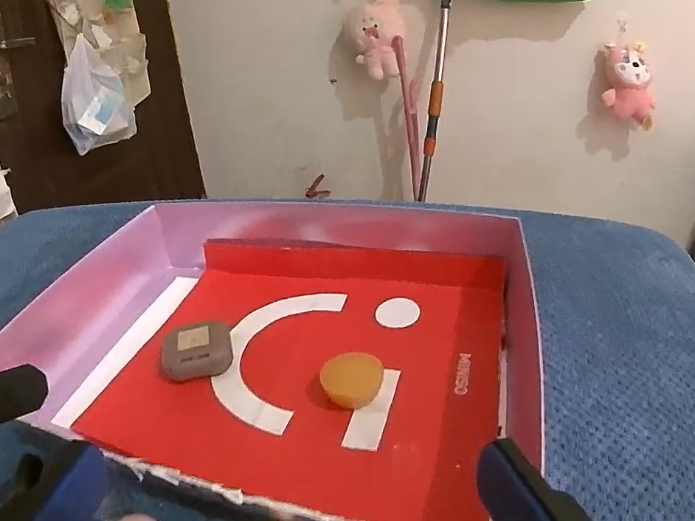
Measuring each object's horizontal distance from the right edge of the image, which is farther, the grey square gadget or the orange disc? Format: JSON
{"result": "the grey square gadget"}
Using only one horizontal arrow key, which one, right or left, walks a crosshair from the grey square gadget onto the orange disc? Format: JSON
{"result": "right"}
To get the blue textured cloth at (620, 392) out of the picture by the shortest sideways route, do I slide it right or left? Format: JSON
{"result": "right"}
